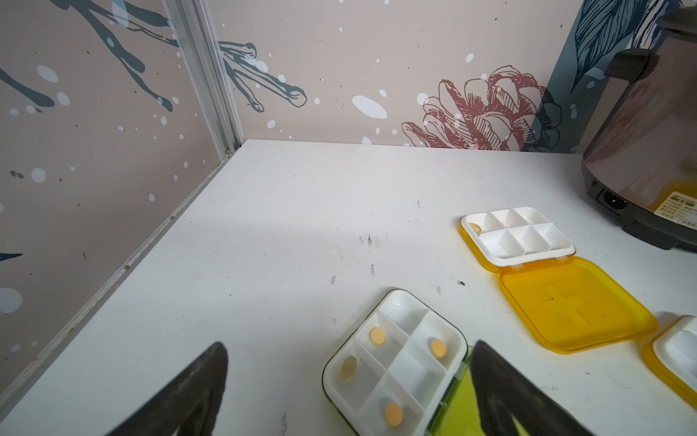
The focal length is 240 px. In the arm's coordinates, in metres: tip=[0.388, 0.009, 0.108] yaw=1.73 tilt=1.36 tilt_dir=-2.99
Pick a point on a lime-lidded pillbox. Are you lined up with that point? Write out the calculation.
Lime-lidded pillbox: pixel (394, 370)
Spot straight below the gripper: (347, 417)
Offset right in the image ~ 0.032 m
Offset up in the image ~ 0.025 m
Image right, in the arm's axes = (cos(yaw), sin(yaw)) = (cos(1.73), sin(1.73)) = (-0.159, 0.987)
Image up, in the arm's axes = (-sin(yaw), cos(yaw)) = (-0.987, -0.159)
Move = offset right * image right + offset up * image up = 0.032 * (-0.159, 0.987) + 0.025 * (-0.987, -0.159) = (-0.030, 0.028) m
Goal = tip + move = (0.388, 0.009) + (-0.030, 0.028) = (0.358, 0.037) m
Length of the move = sqrt((-0.030)**2 + 0.028**2) = 0.041 m
Lined up (within 0.02 m)? 0.041 >= 0.02, so no
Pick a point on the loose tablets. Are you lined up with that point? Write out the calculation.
Loose tablets: pixel (378, 336)
Spot straight below the gripper: (347, 417)
Offset right in the image ~ 0.024 m
Offset up in the image ~ 0.047 m
Image right, in the arm's axes = (cos(yaw), sin(yaw)) = (cos(1.73), sin(1.73)) = (-0.159, 0.987)
Image up, in the arm's axes = (-sin(yaw), cos(yaw)) = (-0.987, -0.159)
Move = offset right * image right + offset up * image up = 0.024 * (-0.159, 0.987) + 0.047 * (-0.987, -0.159) = (-0.050, 0.016) m
Goal = tip + move = (0.388, 0.009) + (-0.050, 0.016) = (0.338, 0.025) m
Length of the move = sqrt((-0.050)**2 + 0.016**2) = 0.052 m
Lined up (within 0.02 m)? 0.052 >= 0.02, so no
